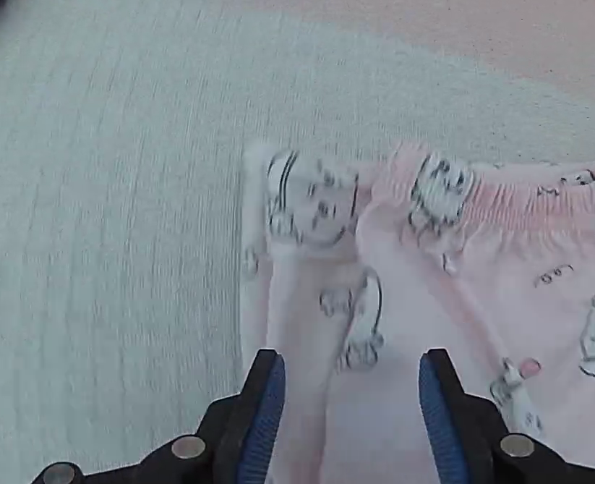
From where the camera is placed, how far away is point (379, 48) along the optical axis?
22.5cm

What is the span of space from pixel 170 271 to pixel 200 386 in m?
0.045

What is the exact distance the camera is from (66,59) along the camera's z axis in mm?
188

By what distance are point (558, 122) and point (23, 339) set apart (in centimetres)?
30.9

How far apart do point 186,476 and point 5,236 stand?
0.464 ft

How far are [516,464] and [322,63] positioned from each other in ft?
0.655

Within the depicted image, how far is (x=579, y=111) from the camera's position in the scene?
0.250m

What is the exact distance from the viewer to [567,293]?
173mm

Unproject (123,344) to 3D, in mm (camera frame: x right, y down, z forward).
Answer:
(-66, 38, 157)

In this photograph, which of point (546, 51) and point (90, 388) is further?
point (546, 51)

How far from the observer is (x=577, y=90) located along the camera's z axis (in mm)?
257

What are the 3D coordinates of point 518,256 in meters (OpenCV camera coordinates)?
(0.093, 0.006, 0.173)

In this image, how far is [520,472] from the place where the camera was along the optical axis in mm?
65

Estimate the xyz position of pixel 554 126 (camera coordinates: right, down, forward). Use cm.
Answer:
(15.8, -7.3, 23.8)

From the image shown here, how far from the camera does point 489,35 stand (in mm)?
251

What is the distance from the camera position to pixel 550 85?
0.251m

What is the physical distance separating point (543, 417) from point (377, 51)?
0.200 metres

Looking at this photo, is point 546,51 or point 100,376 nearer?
point 100,376

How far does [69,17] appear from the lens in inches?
7.69

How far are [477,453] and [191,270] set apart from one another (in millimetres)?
126

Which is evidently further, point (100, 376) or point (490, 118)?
point (490, 118)
